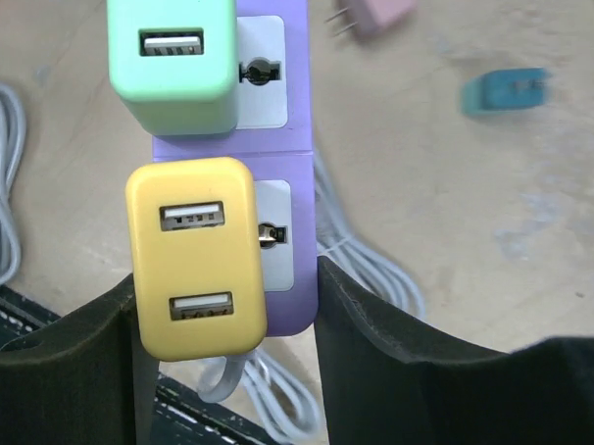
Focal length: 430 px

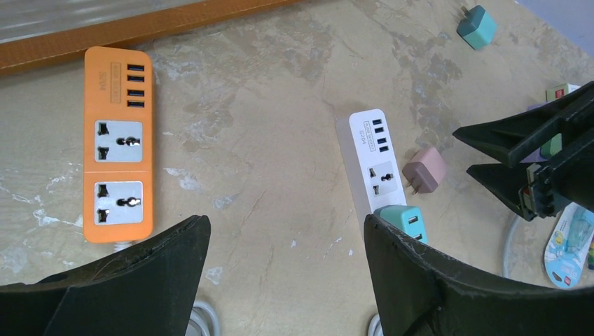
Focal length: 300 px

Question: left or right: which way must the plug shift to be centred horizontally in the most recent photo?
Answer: Left.

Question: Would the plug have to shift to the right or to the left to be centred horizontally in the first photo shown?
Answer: Right.

